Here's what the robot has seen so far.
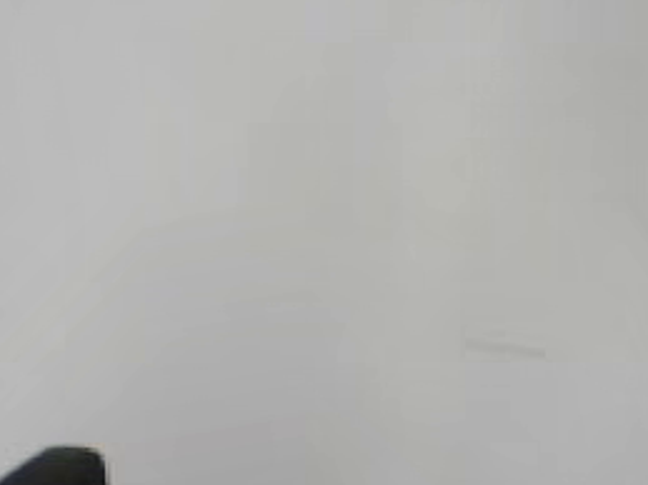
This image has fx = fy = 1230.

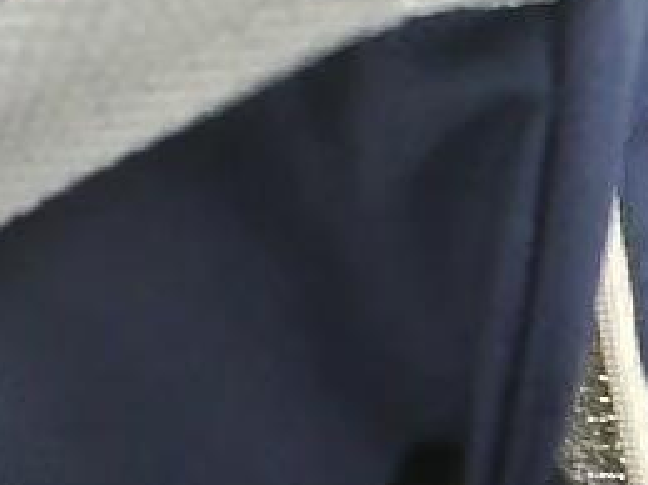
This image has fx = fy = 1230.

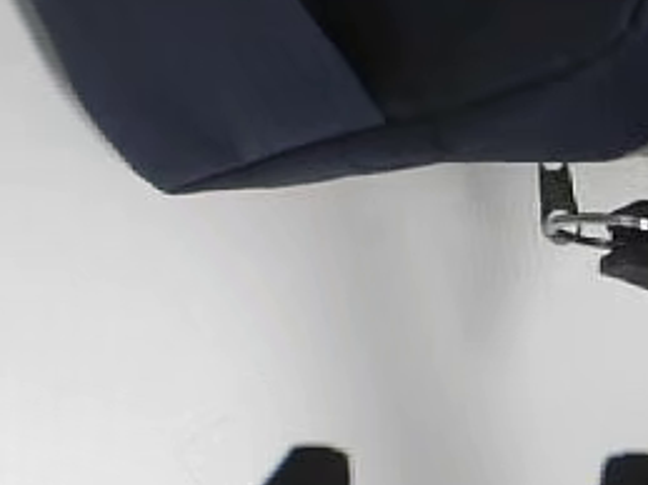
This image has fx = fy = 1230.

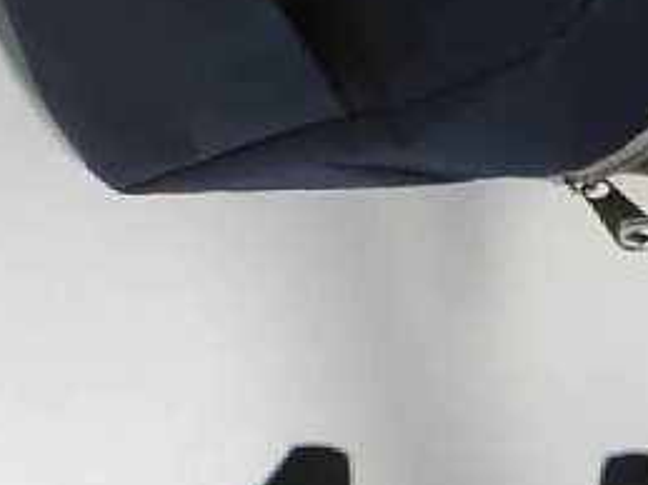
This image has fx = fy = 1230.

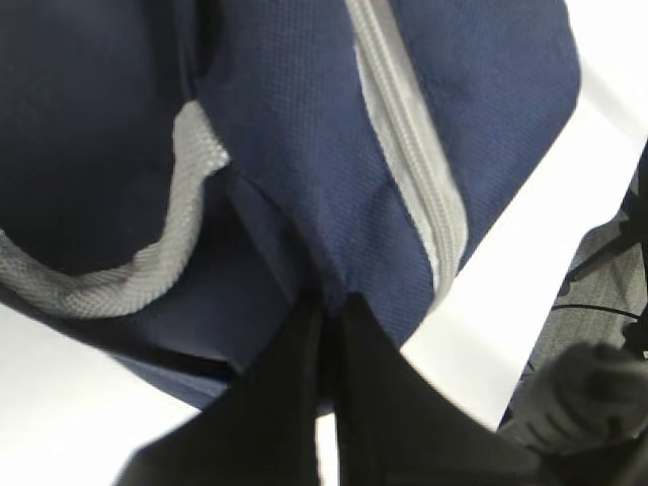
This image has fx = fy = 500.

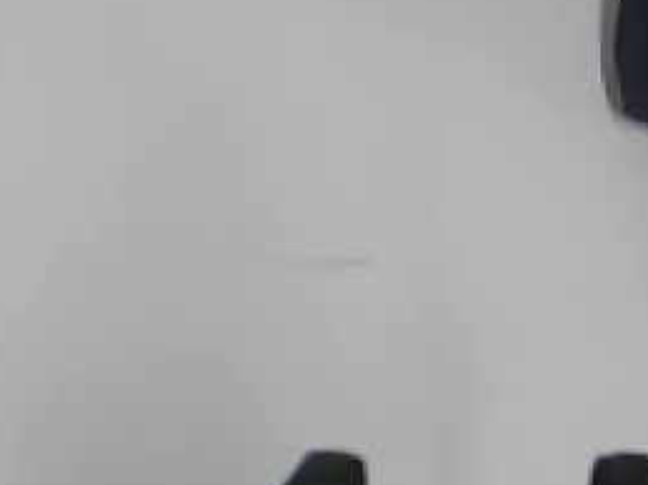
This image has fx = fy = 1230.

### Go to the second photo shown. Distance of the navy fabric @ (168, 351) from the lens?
5.0 inches

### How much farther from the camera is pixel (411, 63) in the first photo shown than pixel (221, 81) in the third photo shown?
7.5 inches

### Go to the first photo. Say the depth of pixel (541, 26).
18.4 inches

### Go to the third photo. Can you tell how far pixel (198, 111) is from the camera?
11.0 inches

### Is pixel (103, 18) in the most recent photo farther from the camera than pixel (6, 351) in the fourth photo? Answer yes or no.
yes

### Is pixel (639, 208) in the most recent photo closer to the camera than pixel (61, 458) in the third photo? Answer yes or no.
no

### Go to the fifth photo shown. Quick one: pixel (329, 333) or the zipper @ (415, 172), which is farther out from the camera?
the zipper @ (415, 172)

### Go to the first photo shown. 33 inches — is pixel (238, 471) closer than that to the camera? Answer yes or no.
yes

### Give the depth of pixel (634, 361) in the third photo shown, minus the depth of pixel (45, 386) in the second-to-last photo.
7.8 inches

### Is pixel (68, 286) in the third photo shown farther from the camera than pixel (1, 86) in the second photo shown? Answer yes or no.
yes

